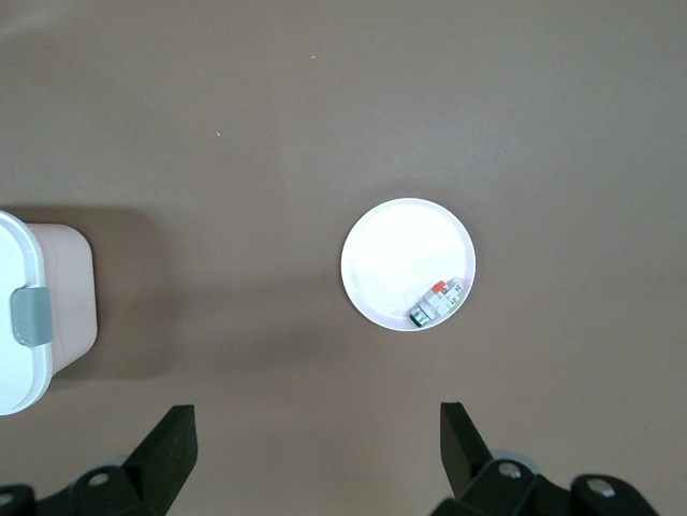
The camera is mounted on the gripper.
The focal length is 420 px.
Side offset from my fingertips to the pink plate seen at column 397, row 253 in centimetres?
Answer:
right by 8.8
Side offset from my fingertips to the white box seen at column 22, row 291 in centimetres?
Answer:
left by 34.0
How far vertically does the pink plate seen at column 397, row 253 sit from the gripper's forward line, in the gripper's own frame in centimetres?
Answer:
up by 2.0
What is the depth gap between the gripper fingertips and the pink plate seen at column 397, row 253, along the approach direction only in centimetres? Number only.
Answer:
42.7
